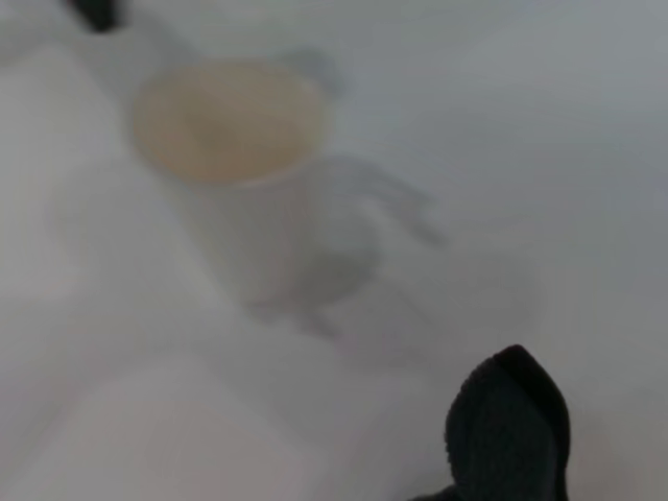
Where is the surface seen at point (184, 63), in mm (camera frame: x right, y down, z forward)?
(-98, -119, 399)

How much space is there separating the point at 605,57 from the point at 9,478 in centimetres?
39.8

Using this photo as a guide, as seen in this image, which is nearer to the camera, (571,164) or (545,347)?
(545,347)

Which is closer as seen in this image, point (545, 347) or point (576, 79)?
point (545, 347)

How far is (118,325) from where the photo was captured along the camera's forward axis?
0.28 m

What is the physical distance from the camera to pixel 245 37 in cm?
41.8

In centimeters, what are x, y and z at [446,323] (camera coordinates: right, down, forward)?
(4.6, 3.1, 28.0)

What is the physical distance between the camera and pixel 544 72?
1.307 feet

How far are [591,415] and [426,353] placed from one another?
0.225 feet

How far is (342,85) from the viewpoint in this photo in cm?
38.8

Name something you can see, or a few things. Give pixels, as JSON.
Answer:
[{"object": "rag", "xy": [510, 427]}]

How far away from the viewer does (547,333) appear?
27.6 cm

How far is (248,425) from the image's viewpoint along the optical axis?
24.9 cm

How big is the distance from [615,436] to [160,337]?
0.19 m

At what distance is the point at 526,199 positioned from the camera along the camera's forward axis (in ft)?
1.08

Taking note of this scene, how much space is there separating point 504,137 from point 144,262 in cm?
20.7

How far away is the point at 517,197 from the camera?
1.080 feet

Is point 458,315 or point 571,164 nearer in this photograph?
point 458,315
